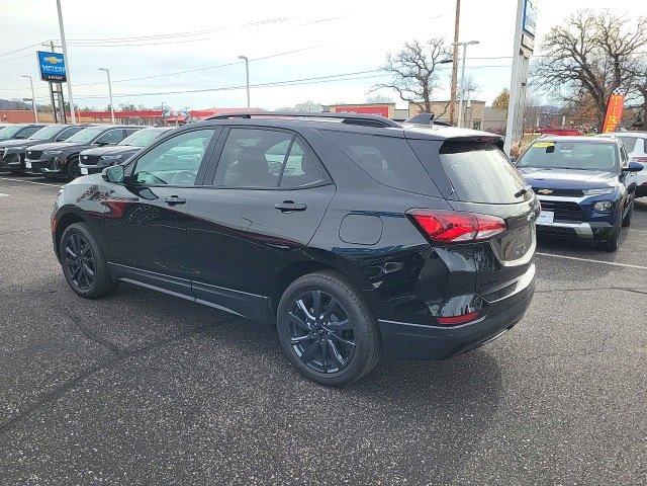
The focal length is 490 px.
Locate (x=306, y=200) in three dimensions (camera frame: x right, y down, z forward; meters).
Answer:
(-0.11, -0.27, 3.12)

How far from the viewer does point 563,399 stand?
3094mm

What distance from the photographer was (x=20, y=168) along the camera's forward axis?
602 inches

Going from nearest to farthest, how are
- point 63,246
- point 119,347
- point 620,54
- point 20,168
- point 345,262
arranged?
point 345,262, point 119,347, point 63,246, point 20,168, point 620,54

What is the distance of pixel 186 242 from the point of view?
3707 mm

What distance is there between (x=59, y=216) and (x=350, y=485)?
382cm

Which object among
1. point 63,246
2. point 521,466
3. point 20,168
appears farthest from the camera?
point 20,168

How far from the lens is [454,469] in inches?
96.7

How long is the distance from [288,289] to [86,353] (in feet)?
5.20

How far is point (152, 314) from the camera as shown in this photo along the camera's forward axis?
4.30 metres

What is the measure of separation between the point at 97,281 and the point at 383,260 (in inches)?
113

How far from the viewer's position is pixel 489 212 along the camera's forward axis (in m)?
2.86

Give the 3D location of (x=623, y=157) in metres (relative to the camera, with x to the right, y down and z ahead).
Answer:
(5.05, -1.44, 8.30)

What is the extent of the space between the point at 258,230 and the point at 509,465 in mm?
1984

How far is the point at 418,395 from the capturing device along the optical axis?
312cm

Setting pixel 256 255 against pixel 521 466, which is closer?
pixel 521 466

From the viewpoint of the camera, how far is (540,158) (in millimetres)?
8281

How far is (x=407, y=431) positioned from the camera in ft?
9.02

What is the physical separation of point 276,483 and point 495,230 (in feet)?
5.86

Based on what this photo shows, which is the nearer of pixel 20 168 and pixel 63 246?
pixel 63 246

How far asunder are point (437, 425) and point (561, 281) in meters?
3.41

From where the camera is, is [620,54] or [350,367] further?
[620,54]

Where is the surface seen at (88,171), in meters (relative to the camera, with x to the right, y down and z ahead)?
(-5.93, -1.80, 12.45)
